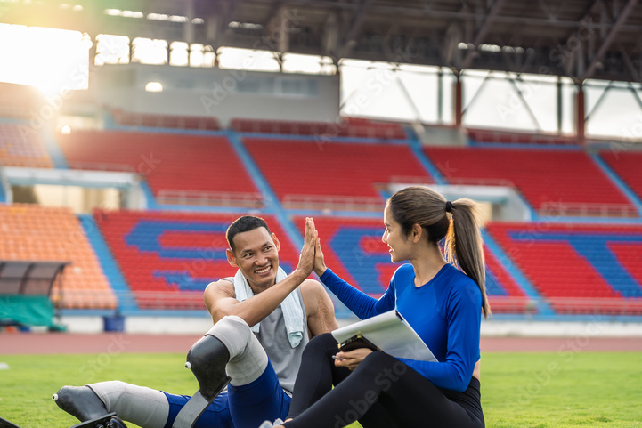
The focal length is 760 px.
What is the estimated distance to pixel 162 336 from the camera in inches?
696

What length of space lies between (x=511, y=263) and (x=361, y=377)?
2018 cm

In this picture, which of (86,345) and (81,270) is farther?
(81,270)

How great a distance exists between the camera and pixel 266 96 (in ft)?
92.8

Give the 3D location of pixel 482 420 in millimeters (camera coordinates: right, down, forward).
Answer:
(772, 990, 3614)

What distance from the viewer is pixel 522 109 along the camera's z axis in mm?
30890

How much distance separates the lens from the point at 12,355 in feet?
37.6

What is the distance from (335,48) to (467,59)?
15.4 feet

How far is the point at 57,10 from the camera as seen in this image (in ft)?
83.9

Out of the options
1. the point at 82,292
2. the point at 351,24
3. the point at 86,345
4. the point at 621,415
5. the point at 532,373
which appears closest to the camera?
the point at 621,415

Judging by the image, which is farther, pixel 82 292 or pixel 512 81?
pixel 512 81

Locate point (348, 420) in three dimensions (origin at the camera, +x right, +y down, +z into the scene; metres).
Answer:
(0.11, 0.86, 3.11)

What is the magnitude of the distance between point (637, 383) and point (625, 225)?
60.5ft

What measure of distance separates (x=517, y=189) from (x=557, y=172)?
257 cm

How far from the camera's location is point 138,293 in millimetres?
18548

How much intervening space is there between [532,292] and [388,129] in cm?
1135

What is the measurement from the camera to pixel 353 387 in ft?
10.2

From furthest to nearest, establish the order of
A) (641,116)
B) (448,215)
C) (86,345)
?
(641,116), (86,345), (448,215)

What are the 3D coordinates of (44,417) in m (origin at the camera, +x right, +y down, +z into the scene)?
(-1.87, 1.38, 5.04)

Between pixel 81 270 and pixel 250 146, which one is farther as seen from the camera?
pixel 250 146

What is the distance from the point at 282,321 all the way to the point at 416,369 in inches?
35.7

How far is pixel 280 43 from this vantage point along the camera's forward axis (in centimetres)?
2747

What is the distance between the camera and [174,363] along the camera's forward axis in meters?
10.4
